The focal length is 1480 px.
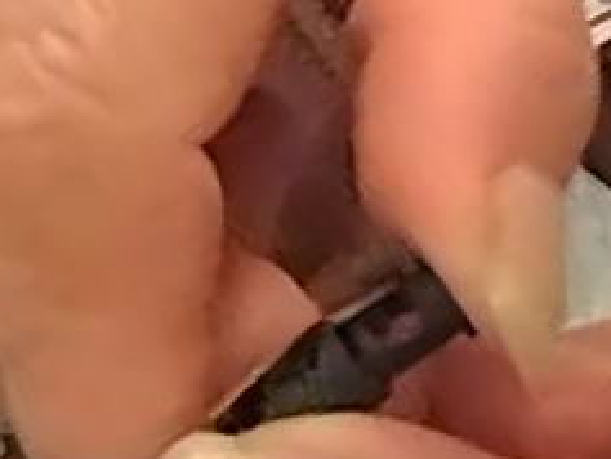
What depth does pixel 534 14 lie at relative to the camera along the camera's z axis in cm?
13.2

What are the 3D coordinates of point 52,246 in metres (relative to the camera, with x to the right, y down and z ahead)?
(-0.020, 0.001, 0.118)

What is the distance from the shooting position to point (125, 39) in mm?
118

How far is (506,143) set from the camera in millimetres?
128

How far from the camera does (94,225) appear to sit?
0.385ft

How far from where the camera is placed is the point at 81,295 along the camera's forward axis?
0.120 meters

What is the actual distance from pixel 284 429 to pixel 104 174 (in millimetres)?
26

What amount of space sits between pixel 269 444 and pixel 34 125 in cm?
3.2

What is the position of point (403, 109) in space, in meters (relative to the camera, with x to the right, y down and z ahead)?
(0.009, -0.010, 0.129)

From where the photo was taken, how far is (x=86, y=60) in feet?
0.385

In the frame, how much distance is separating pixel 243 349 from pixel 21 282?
0.069 ft

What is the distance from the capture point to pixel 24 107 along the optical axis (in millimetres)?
117

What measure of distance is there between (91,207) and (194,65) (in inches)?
0.55

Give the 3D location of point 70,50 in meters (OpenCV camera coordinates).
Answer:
(-0.018, -0.014, 0.117)

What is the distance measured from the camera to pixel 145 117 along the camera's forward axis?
0.386ft

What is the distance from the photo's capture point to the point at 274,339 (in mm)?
131
